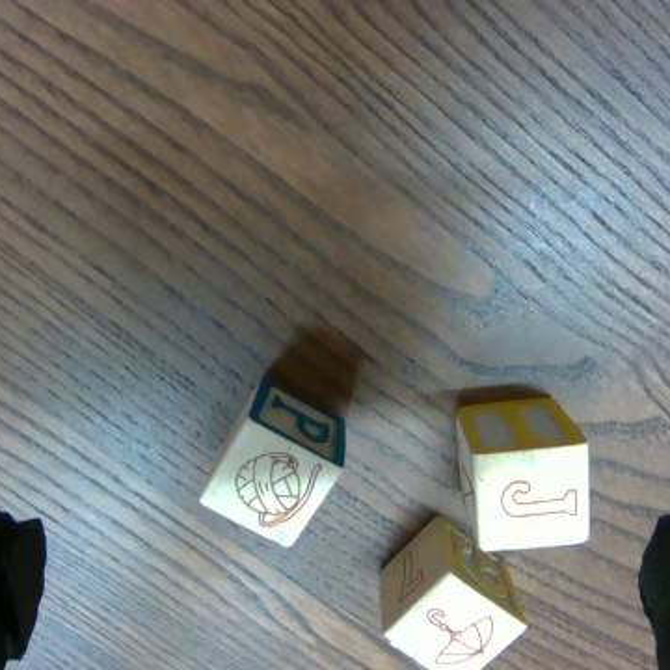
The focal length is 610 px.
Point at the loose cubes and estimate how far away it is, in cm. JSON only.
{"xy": [276, 473], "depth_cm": 16.2}
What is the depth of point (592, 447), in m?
0.187
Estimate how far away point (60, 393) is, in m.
0.193
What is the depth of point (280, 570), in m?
0.209
